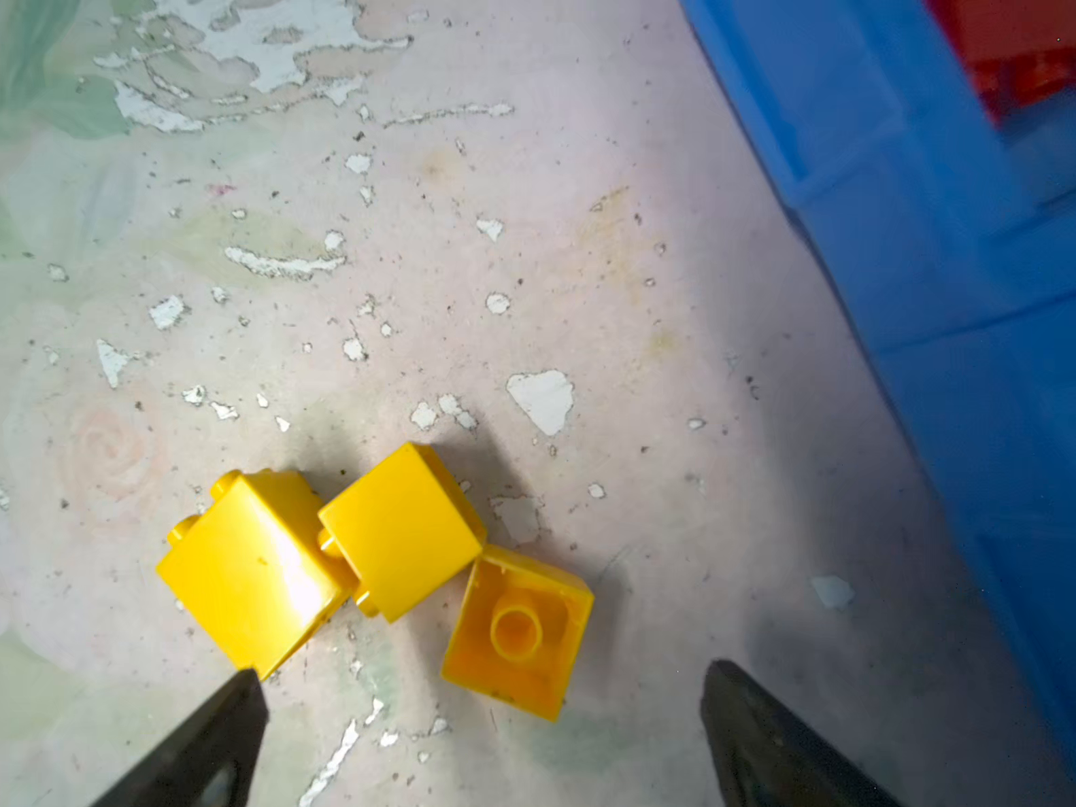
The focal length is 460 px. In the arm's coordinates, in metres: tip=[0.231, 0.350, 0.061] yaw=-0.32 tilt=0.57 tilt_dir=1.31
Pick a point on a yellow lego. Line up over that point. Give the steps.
Yellow lego: pixel (514, 647)
Where the gripper would land: (477, 638)
Error right in the image ≈ 0.010 m
Error up in the image ≈ -0.001 m
Image right, in the arm's axes = (cos(yaw), sin(yaw)) = (cos(-0.32), sin(-0.32)) = (0.949, -0.315)
Image up, in the arm's axes = (-sin(yaw), cos(yaw)) = (0.315, 0.949)
Move = error right * image right + error up * image up = 0.010 * (0.949, -0.315) + (-0.001) * (0.315, 0.949) = (0.009, -0.004) m
New position = tip + move = (0.231, 0.350) + (0.009, -0.004) = (0.240, 0.346) m
Distance to move = sqrt(0.009^2 + (-0.004)^2) = 0.010 m
Lined up already (within 0.02 m)? 0.010 < 0.02, so yes
